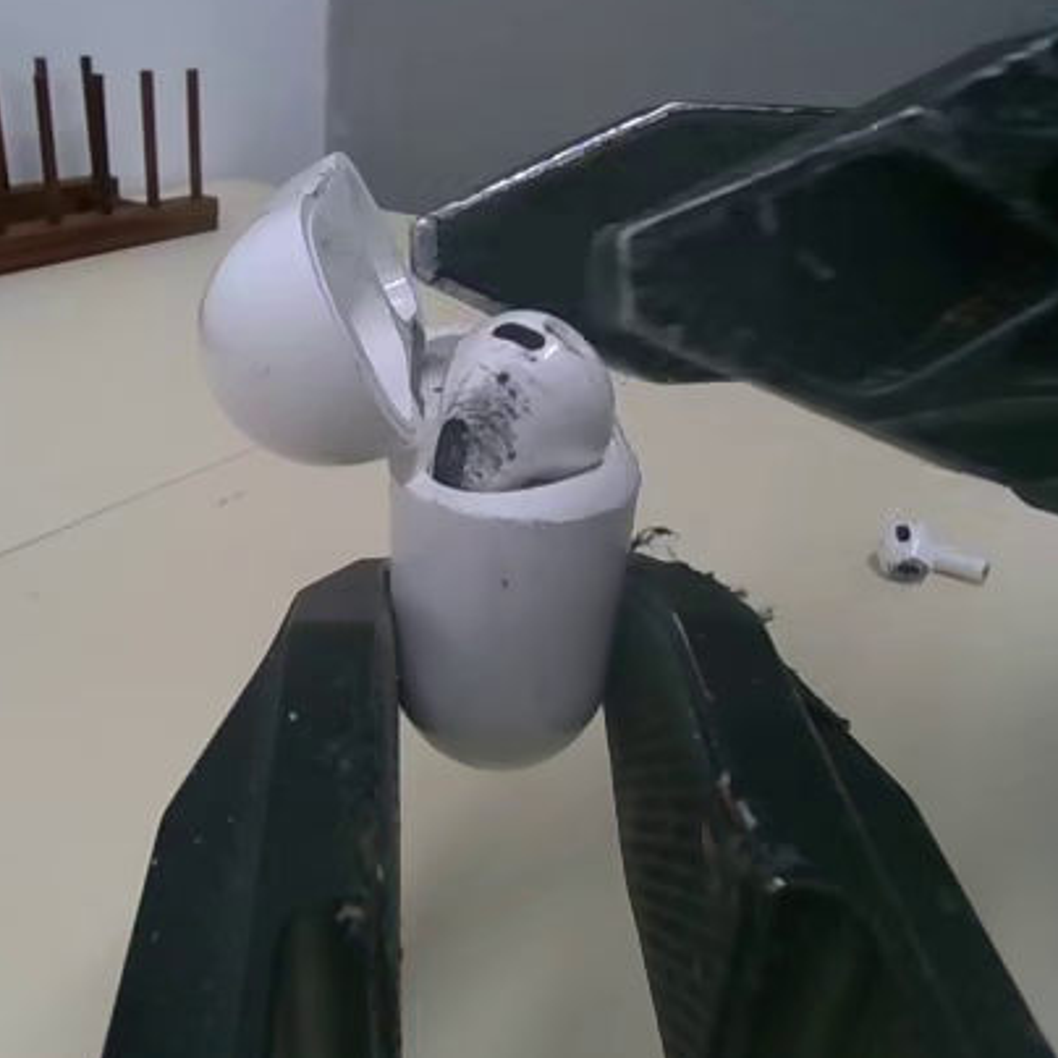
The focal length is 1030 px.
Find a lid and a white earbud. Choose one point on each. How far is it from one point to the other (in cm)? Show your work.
Lid: pixel (307, 310), depth ~ 7.6 cm
White earbud: pixel (907, 553), depth ~ 28.4 cm
Gap in the image plane ~ 14.6 cm
Depth gap = 28.4 - 7.6 = 20.8 cm
Distance = sqrt(gap in the image plane**2 + depth gap**2) = sqrt(14.6**2 + 20.8**2) = 25.4 cm
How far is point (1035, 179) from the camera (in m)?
0.065
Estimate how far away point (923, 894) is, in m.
0.060
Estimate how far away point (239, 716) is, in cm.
7.2
